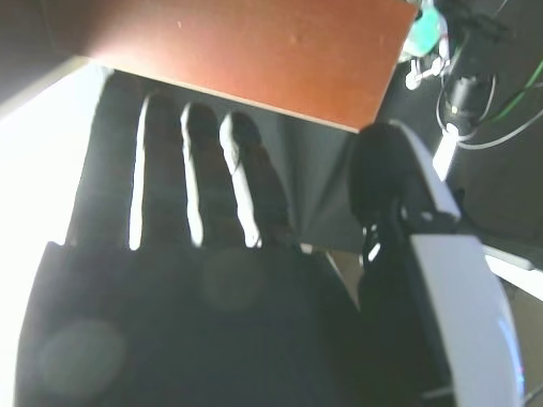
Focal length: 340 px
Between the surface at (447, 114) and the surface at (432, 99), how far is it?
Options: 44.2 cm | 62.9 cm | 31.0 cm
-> 44.2 cm
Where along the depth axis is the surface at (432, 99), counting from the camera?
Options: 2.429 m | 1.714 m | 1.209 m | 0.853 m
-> 0.853 m
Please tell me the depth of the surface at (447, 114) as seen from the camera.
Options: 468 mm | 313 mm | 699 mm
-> 468 mm
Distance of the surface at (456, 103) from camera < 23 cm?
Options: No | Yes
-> No
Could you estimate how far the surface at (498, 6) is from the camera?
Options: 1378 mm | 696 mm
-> 696 mm
